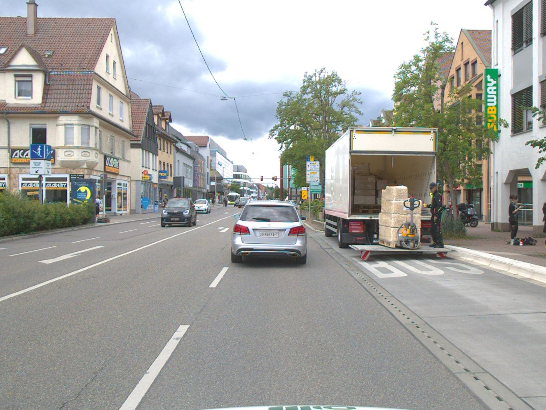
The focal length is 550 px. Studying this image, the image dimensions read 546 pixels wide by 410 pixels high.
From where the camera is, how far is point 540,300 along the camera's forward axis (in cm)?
819

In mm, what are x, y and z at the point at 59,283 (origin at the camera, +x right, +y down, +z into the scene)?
(-3737, 1299, 9714)

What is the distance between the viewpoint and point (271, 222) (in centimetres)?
1230

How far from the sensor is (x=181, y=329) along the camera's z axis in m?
6.66

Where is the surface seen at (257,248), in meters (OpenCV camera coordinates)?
(-0.33, 0.92, 12.15)

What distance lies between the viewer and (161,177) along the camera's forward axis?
212 feet

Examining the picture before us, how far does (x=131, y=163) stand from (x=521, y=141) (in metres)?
40.5

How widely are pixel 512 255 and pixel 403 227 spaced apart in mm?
2702

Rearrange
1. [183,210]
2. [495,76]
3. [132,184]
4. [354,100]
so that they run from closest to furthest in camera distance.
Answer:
[495,76] → [183,210] → [132,184] → [354,100]

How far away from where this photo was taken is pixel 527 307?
7.71 metres

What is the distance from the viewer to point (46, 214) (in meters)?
24.6

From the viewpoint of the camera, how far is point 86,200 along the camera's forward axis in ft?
108

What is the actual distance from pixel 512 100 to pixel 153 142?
43.8 metres

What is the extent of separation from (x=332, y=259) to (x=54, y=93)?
31.6m

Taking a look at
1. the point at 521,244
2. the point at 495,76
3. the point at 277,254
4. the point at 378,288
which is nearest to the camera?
the point at 378,288

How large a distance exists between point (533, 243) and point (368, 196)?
5846 mm

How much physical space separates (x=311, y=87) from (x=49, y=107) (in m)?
33.6

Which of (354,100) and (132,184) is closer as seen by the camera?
(132,184)

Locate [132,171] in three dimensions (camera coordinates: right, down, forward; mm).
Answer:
(-14041, -3222, 55359)

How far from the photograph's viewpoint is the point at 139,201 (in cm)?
5544

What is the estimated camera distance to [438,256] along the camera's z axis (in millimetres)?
14142

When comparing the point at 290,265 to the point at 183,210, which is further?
the point at 183,210

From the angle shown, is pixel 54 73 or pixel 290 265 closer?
pixel 290 265
